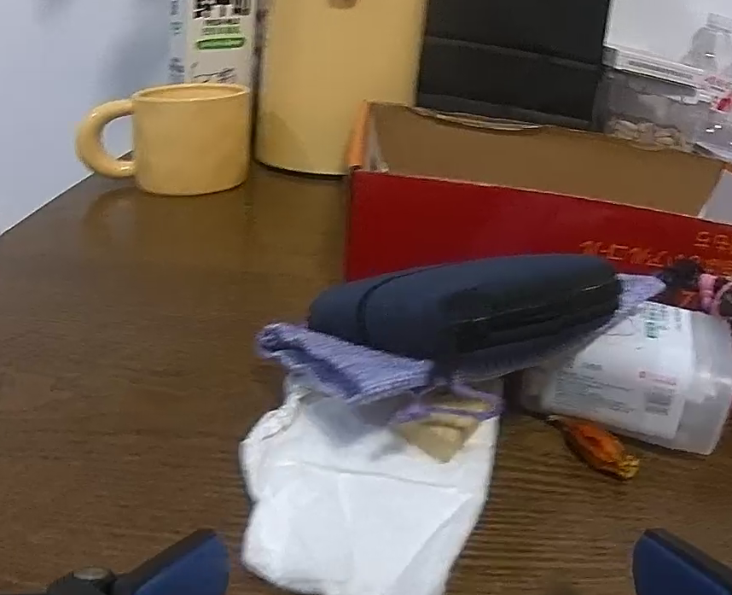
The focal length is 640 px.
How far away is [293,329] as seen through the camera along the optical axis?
234 mm

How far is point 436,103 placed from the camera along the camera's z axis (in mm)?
650

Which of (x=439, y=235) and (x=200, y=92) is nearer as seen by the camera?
(x=439, y=235)

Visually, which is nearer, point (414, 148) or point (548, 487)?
point (548, 487)

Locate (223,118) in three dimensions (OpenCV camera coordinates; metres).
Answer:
(-0.110, -0.138, 0.468)

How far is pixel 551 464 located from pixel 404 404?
0.068 metres

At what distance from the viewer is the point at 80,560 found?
170 millimetres

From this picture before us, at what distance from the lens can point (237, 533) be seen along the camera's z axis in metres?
0.186

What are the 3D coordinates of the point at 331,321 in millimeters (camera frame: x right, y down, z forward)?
(-13, 9, 246)

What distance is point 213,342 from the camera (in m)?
0.288

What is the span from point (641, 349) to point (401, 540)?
11.8cm

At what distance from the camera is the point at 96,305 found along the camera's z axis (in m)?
0.315

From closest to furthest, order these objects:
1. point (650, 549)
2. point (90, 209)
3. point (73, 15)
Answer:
point (650, 549), point (90, 209), point (73, 15)

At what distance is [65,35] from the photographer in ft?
2.468

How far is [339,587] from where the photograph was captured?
0.164 metres

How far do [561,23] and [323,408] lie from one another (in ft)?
1.781

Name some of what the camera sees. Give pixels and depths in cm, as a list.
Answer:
- pouch [470,311]: 18.0 cm
- cloth [341,367]: 19.0 cm
- plastic container [641,371]: 22.1 cm
- white sock [358,506]: 18.5 cm

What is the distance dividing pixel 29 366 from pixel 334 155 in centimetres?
33.5
